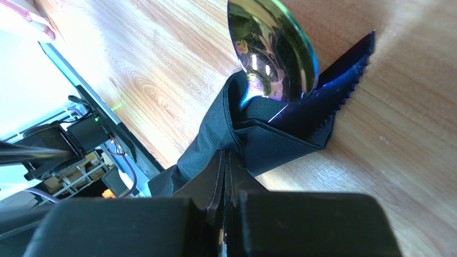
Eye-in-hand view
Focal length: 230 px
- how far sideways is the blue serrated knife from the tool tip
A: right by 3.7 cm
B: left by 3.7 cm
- A
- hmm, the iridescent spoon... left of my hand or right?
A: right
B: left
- A
